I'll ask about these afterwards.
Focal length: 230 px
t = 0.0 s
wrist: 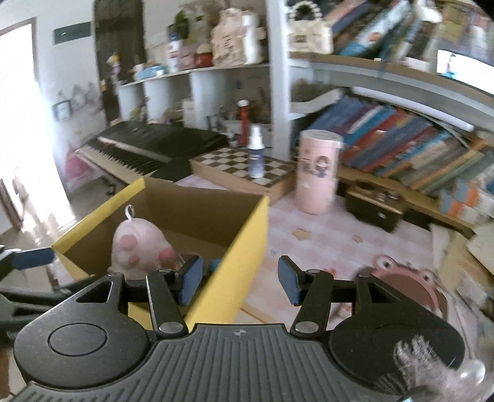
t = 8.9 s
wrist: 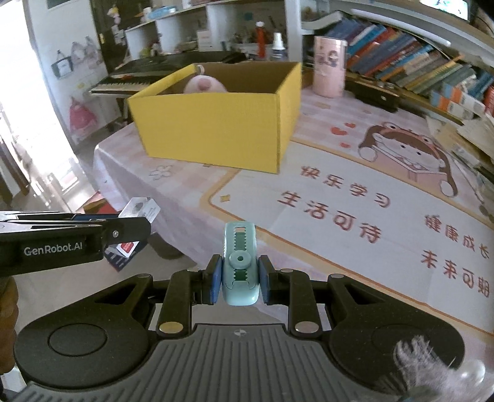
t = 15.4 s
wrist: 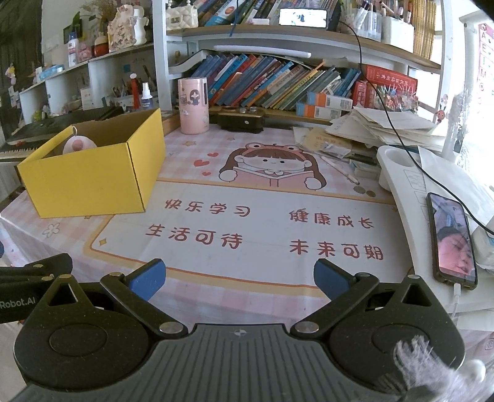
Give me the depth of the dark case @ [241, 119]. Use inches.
24.9 in

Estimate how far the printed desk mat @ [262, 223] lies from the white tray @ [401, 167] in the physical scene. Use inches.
11.3 in

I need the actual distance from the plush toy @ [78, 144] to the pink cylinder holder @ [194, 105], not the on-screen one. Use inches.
13.8 in

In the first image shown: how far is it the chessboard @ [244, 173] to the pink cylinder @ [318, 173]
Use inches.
7.5 in

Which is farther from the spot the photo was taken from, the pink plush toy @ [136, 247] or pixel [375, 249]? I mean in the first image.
pixel [375, 249]

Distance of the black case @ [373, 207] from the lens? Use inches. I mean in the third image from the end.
16.3 in

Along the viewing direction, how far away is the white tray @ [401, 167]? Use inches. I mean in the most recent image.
13.7 in

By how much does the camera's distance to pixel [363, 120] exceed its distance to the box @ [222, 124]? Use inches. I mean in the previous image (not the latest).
5.6 in

